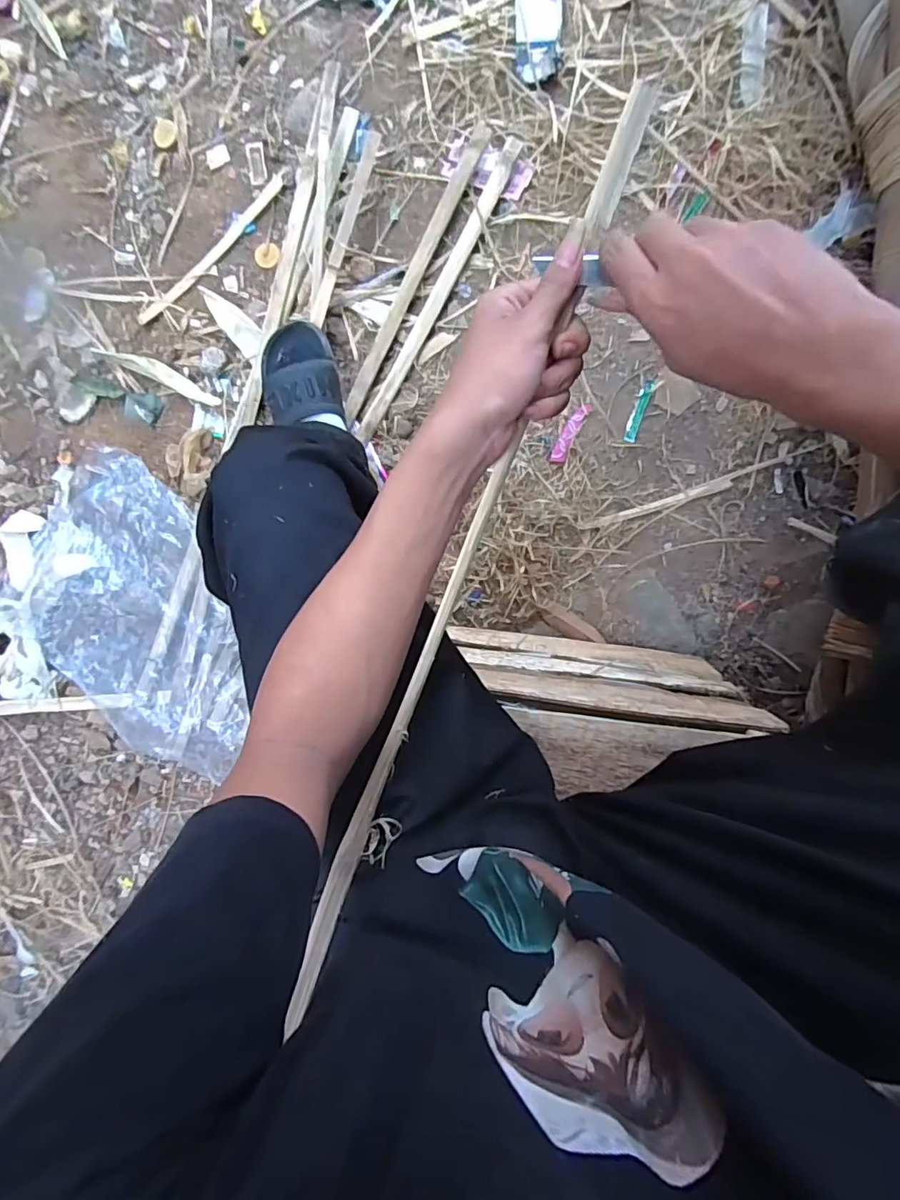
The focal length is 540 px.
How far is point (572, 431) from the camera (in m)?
0.804
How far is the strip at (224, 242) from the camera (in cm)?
82.0
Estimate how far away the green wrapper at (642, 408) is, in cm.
79.7
